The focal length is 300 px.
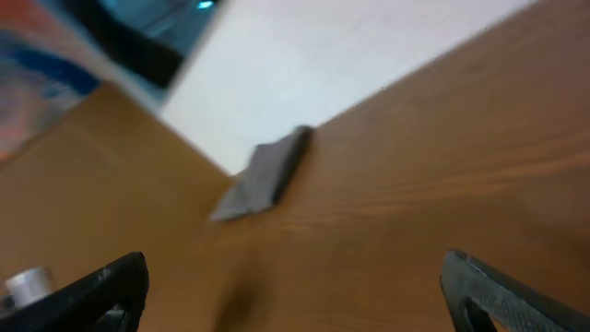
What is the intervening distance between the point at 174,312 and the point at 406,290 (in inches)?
23.43

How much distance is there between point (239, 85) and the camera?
0.80m

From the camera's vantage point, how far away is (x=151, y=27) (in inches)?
35.09

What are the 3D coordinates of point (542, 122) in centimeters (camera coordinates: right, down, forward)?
(24.4, -4.2, 28.9)

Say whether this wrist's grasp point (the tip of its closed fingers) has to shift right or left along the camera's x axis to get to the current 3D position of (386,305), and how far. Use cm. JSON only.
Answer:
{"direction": "right", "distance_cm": 9.0}

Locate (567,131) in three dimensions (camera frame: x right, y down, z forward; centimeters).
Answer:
(24.5, -3.0, 26.4)

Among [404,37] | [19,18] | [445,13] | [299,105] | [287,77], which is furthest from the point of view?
[19,18]

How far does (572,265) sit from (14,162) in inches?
50.71

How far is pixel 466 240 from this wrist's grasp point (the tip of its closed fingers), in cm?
23.5

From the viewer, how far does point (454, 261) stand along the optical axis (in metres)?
0.09

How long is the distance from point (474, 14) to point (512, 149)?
0.967ft

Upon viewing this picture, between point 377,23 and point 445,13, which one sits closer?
point 445,13

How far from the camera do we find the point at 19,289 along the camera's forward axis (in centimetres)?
34.1

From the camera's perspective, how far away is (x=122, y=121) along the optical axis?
1.10 m

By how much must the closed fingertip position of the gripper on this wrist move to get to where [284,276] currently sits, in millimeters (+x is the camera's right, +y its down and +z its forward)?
(-12, 132, 354)

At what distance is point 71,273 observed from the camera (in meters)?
0.90

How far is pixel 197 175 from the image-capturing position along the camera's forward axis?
116.4cm

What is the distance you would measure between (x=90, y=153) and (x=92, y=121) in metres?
0.12

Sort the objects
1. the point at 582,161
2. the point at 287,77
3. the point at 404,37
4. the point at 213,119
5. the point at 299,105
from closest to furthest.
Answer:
the point at 582,161 < the point at 404,37 < the point at 287,77 < the point at 299,105 < the point at 213,119

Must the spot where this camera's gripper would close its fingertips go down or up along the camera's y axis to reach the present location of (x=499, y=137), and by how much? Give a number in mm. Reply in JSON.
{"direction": "up", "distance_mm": 64}

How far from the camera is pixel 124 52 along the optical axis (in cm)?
100.6

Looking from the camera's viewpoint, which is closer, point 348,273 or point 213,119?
point 348,273

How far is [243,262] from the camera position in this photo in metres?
0.59

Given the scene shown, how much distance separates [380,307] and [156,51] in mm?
979

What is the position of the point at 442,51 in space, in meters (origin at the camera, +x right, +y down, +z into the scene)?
(0.268, -0.204, 0.532)

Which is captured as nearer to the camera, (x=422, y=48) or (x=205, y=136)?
(x=422, y=48)

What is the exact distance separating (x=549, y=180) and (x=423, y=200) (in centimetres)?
11.6
